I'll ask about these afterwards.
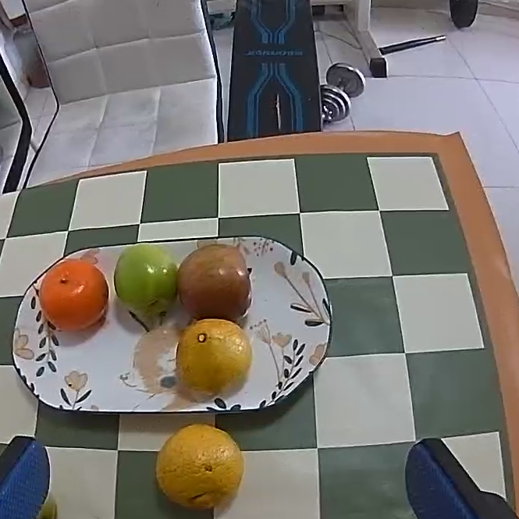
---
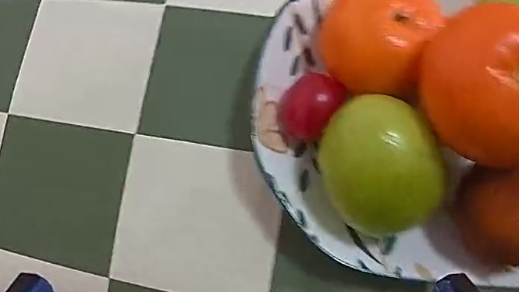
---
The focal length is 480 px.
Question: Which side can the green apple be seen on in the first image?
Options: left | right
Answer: left

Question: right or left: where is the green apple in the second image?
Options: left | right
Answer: right

